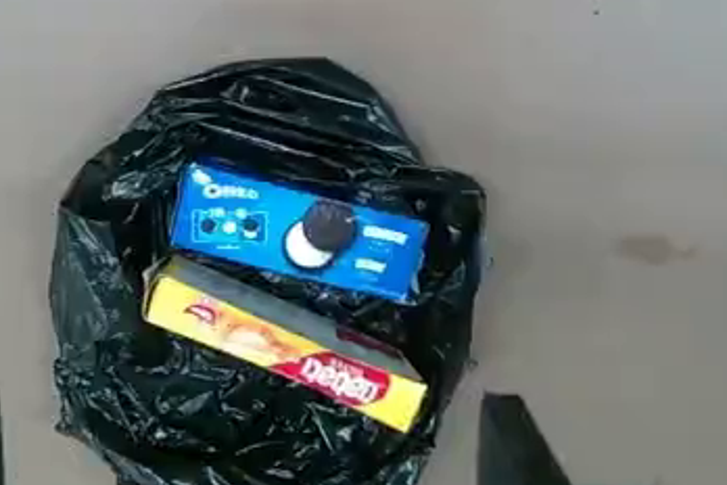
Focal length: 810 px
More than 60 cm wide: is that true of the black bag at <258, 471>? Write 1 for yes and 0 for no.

0

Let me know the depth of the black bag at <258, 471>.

Depth: 0.636 m.

